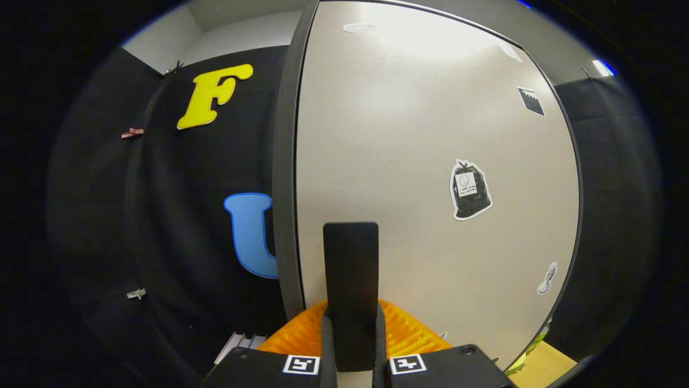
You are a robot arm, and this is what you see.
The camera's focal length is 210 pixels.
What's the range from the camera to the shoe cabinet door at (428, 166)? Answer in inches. 5.6 in
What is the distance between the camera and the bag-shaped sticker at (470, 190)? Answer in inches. 5.6 in
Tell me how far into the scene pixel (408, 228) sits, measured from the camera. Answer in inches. 5.5 in
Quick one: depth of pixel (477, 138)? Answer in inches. 5.7 in
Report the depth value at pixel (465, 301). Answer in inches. 5.4 in
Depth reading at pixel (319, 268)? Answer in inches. 5.5 in
